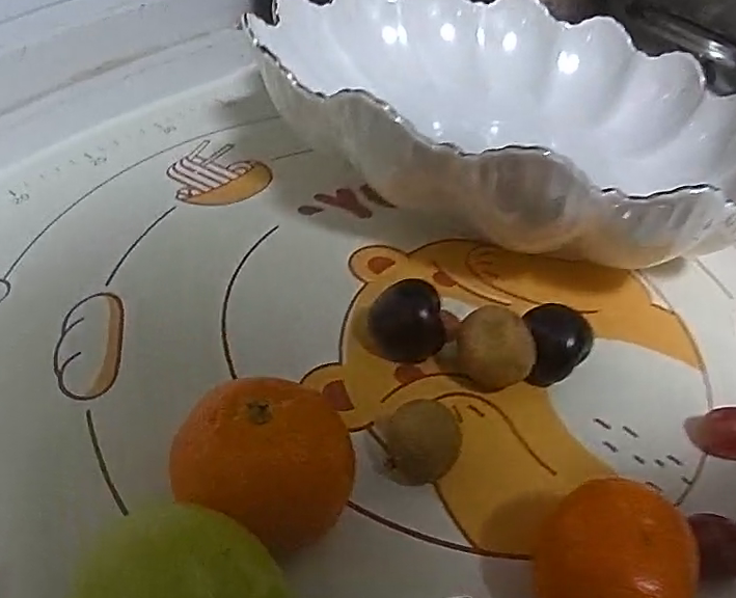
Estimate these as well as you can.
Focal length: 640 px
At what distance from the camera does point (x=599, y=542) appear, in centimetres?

About 13.7 centimetres from the camera.

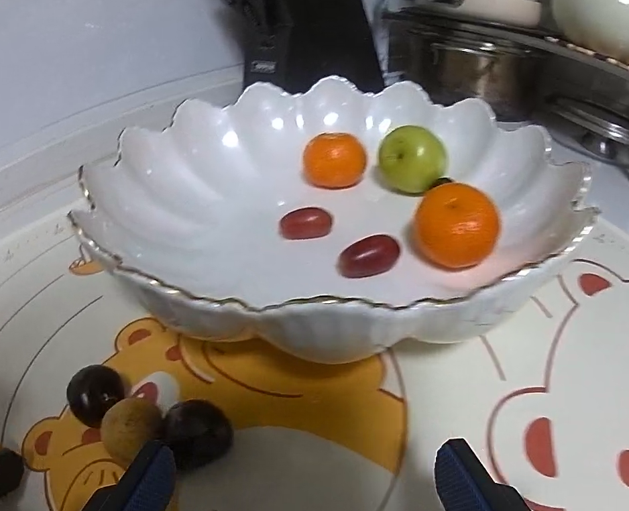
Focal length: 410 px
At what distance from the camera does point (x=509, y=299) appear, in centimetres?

About 12.6 centimetres from the camera.

